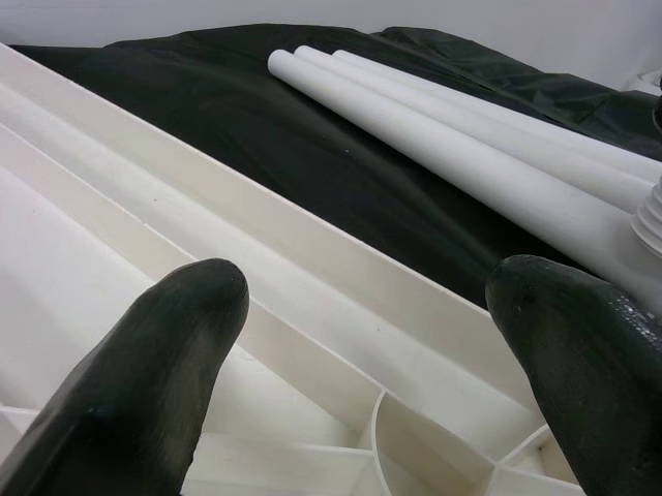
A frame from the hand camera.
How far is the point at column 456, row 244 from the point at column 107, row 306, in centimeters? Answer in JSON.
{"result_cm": 17.3}

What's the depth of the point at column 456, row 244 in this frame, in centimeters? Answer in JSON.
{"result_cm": 22.9}

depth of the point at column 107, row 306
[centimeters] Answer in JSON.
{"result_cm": 17.5}

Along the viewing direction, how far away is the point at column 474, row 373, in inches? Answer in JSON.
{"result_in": 6.6}

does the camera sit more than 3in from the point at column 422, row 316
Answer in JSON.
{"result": true}

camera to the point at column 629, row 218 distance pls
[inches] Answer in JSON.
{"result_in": 8.5}

